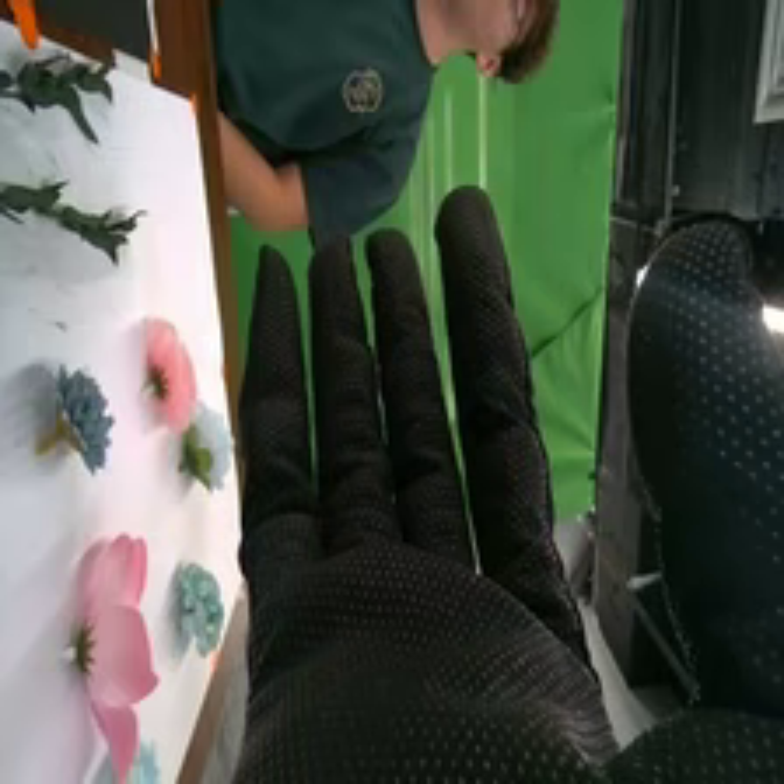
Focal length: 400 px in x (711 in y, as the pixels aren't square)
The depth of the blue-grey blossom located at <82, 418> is 19.3 cm.
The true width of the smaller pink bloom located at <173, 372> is 3.2 cm.
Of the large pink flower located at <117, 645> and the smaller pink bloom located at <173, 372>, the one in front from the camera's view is the large pink flower.
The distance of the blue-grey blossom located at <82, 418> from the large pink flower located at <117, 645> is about 6.9 cm.
